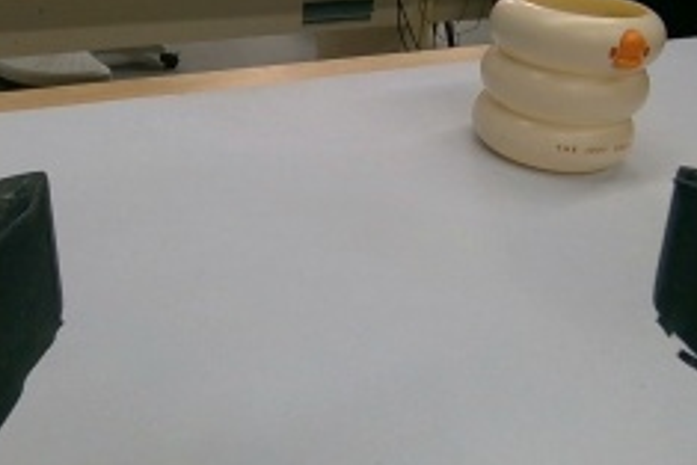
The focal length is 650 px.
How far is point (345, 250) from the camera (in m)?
0.320
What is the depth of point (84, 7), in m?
1.452
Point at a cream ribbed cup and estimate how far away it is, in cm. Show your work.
Pixel: (567, 75)
Edges: (480, 62), (646, 97)
Apparent span = sqrt((646 - 480)^2 + (97 - 62)^2) = 170 px
Actual span: about 10.0 cm
Distance = focal length * actual span / apparent span = 650 * 10.0 / 170 = 38.2 cm
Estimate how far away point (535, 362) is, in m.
0.257
